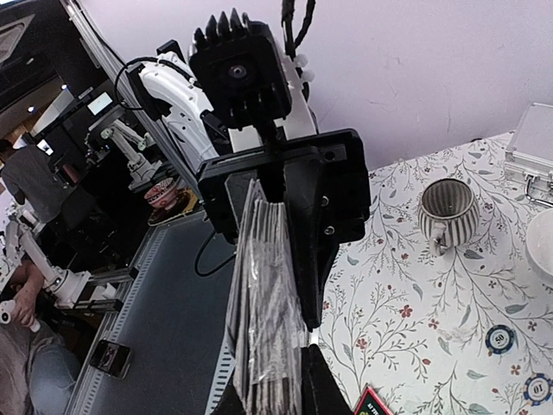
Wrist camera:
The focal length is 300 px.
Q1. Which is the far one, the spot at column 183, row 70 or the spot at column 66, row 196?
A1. the spot at column 66, row 196

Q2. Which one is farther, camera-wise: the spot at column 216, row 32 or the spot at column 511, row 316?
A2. the spot at column 511, row 316

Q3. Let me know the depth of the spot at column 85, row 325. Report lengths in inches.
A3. 65.7 in

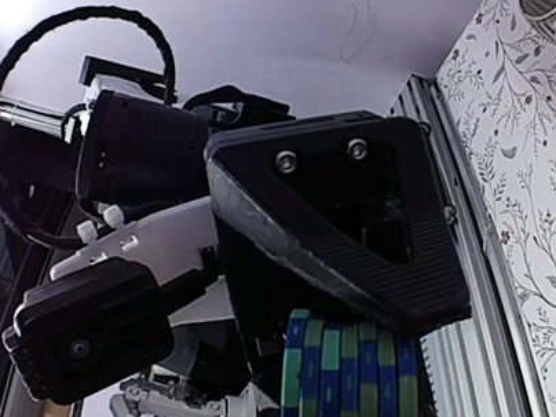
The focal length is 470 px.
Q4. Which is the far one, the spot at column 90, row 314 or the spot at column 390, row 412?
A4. the spot at column 90, row 314

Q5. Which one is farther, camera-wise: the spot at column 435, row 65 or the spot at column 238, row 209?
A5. the spot at column 435, row 65

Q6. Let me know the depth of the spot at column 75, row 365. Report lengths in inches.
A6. 5.4 in

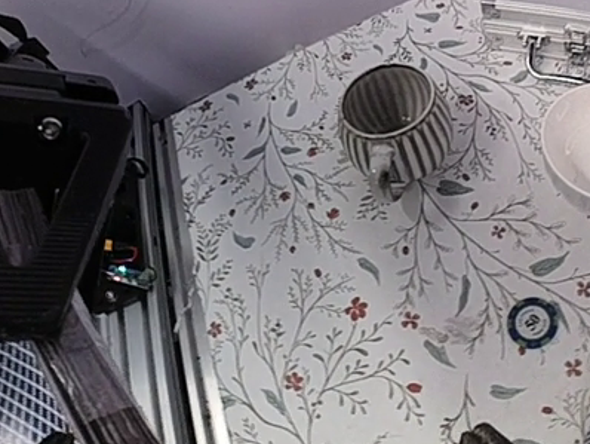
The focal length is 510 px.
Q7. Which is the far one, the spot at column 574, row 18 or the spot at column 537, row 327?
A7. the spot at column 574, row 18

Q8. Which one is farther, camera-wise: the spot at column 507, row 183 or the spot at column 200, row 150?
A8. the spot at column 200, row 150

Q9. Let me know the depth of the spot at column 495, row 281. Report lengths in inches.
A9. 14.7 in

